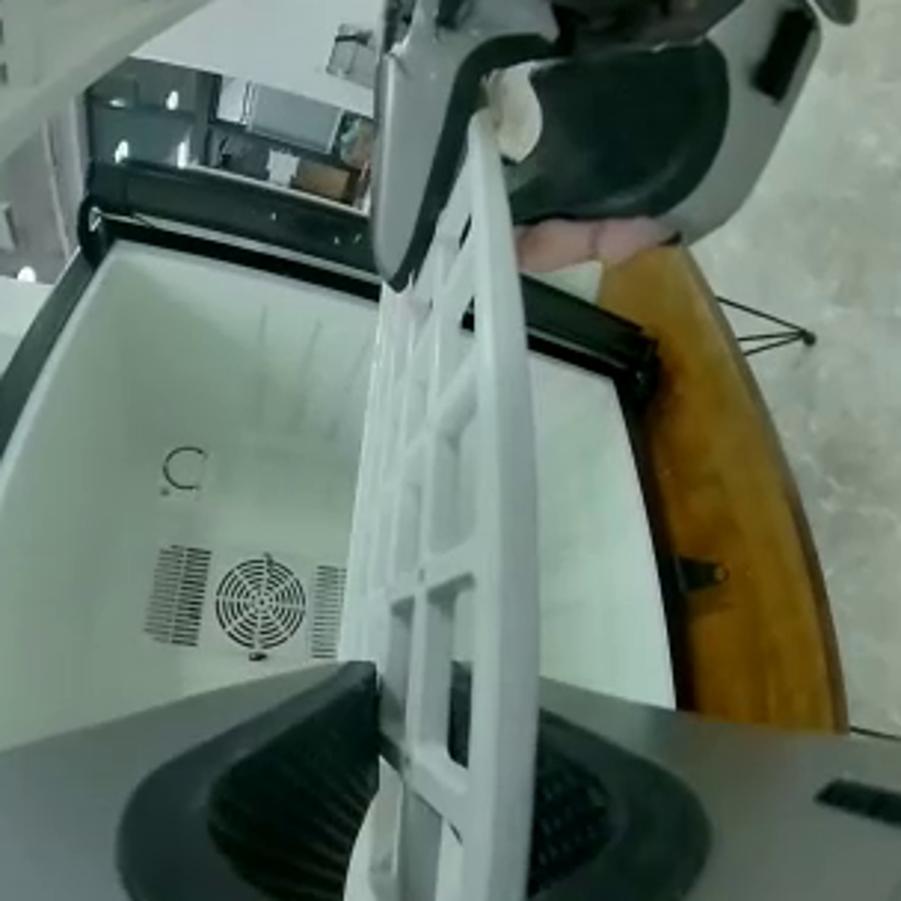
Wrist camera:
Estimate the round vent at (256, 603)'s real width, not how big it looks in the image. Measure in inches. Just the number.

3.3

